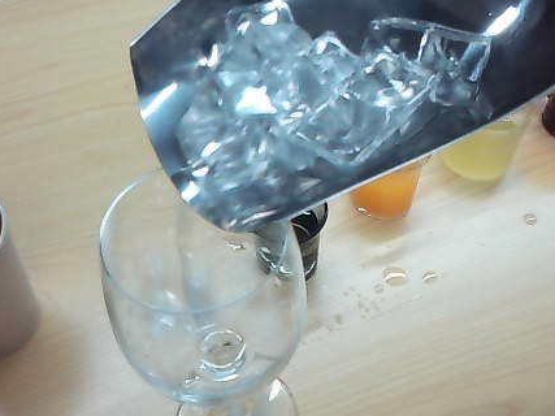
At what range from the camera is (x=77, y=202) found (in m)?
0.470

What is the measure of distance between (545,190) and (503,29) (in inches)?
11.88

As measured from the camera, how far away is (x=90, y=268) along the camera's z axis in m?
0.431

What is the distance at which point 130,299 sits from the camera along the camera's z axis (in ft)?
0.646

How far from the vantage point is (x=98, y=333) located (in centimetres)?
39.9

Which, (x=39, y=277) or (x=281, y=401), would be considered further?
(x=39, y=277)

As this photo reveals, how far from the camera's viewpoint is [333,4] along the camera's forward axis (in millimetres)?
213

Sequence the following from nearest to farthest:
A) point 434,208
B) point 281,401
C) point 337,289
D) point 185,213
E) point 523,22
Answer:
1. point 523,22
2. point 185,213
3. point 281,401
4. point 337,289
5. point 434,208

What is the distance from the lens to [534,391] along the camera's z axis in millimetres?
367

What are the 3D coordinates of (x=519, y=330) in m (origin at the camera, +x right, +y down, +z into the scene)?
(0.163, 0.083, 0.393)

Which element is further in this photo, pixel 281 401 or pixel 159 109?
pixel 281 401

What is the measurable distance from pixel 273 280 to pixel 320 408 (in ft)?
0.614

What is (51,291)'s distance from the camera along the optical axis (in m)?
0.420

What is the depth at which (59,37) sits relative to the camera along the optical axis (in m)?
0.601

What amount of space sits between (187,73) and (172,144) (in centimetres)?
2.6

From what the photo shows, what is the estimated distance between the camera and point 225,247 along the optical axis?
243 millimetres

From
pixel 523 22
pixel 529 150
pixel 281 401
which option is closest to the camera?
pixel 523 22

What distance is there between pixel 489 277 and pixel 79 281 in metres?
0.292

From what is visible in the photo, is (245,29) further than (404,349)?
No

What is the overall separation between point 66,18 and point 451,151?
415mm

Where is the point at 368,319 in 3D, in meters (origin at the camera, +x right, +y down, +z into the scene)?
(0.062, 0.076, 0.401)

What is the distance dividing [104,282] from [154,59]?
3.10 inches

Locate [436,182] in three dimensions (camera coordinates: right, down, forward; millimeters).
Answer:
(129, -21, 475)
